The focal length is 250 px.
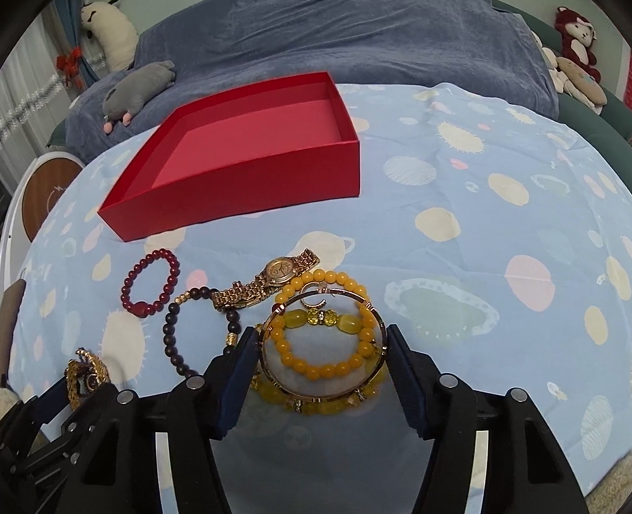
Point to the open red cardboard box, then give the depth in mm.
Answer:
[254, 173], 170 mm

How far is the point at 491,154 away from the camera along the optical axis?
22.0 cm

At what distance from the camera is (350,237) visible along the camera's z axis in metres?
0.173

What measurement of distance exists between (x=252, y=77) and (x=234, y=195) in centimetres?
79.9

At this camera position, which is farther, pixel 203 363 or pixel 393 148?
pixel 393 148

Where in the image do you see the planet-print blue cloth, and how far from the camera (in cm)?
(464, 260), 15.0 cm

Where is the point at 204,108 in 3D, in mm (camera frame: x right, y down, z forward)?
(-173, -232, 320)

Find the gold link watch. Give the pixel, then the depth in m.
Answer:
(271, 280), 0.157 m

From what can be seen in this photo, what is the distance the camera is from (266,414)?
113 millimetres

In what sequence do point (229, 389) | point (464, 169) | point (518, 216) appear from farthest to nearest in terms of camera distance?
point (464, 169), point (518, 216), point (229, 389)

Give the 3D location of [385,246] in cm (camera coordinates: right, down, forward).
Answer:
(4.6, -0.7, 16.5)

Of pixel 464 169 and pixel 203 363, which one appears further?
pixel 464 169

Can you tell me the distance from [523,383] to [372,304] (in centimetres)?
10.8

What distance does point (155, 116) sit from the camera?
755mm

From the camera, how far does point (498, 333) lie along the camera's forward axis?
118mm

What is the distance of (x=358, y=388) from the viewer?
0.374ft

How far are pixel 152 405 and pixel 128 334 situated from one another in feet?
0.407

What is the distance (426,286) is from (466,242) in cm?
5.0

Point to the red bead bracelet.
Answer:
[152,286]

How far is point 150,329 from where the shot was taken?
0.494 ft

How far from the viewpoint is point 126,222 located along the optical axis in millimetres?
190
